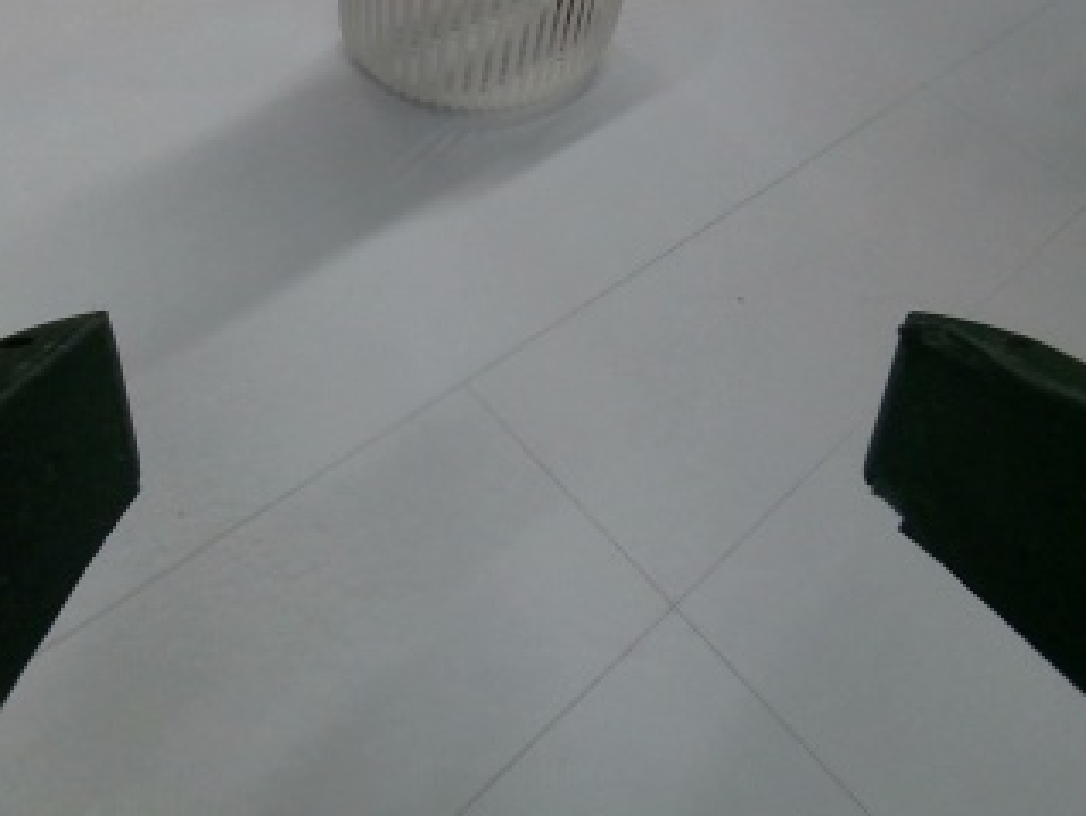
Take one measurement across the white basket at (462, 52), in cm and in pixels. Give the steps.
Actual size ≈ 10.7 cm
Opposite edges: (350, 52), (602, 52)
Size in the image = 602 − 350 = 252 px
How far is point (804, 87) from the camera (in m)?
0.355
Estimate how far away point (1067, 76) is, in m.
0.390
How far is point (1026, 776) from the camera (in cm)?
19.6
